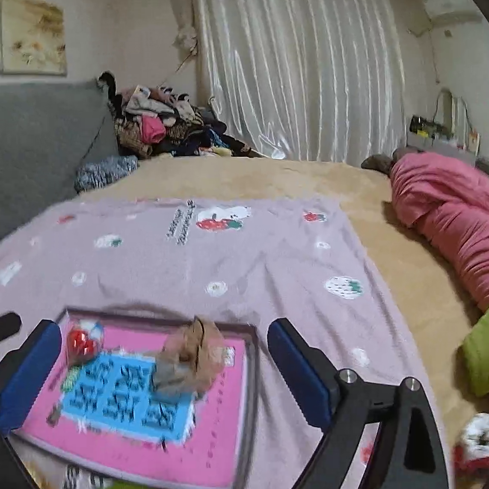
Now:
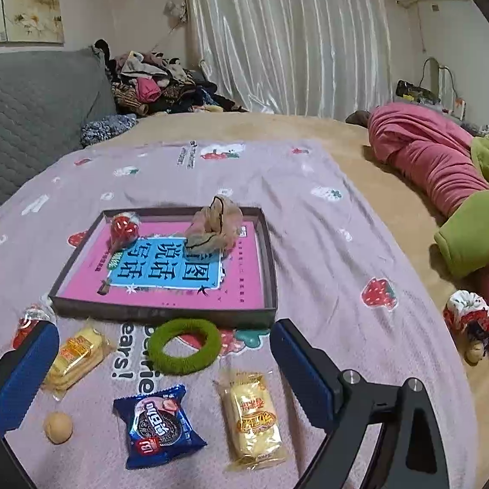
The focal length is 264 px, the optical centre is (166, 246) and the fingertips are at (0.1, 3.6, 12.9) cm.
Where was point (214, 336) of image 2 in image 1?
out of view
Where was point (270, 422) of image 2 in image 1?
out of view
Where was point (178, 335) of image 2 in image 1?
out of view
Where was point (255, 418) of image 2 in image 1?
out of view
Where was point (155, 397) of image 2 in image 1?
out of view
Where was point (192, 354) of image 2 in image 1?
out of view
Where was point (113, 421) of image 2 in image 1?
out of view
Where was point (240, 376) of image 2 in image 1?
out of view
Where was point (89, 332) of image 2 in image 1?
[31, 466]
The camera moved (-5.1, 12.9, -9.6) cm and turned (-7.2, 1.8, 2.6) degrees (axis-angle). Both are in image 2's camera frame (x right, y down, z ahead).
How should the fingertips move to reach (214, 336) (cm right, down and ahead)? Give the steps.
In image 1: out of view, so can't triangulate
Depth: about 27.0 cm
Right of the camera: about 5.2 cm
Down from the camera: about 9.7 cm
Offset = (right, down, depth) - fingertips = (5.2, 9.7, 27.0) - (0.1, 3.6, 12.9) = (5.1, 6.1, 14.1) cm
If I closed now, would that point be between the fingertips? no
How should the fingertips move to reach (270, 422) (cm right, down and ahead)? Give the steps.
In image 1: out of view, so can't triangulate
Depth: about 17.4 cm
Right of the camera: about 8.9 cm
Down from the camera: about 15.0 cm
Offset = (right, down, depth) - fingertips = (8.9, 15.0, 17.4) - (0.1, 3.6, 12.9) = (8.8, 11.4, 4.5) cm
If I closed now, would that point be between the fingertips? no
